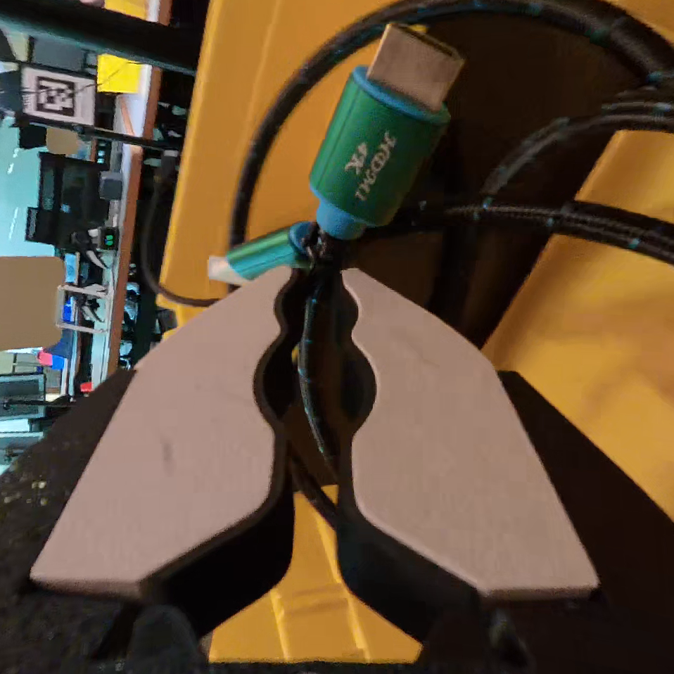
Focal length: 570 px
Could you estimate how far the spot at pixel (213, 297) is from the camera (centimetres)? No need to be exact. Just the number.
32
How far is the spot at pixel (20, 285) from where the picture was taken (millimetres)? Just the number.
1694
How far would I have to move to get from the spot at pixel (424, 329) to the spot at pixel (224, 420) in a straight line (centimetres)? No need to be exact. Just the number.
4
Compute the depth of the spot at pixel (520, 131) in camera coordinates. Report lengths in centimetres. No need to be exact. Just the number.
16
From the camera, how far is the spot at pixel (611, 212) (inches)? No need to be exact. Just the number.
4
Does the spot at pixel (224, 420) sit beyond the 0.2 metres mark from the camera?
No.
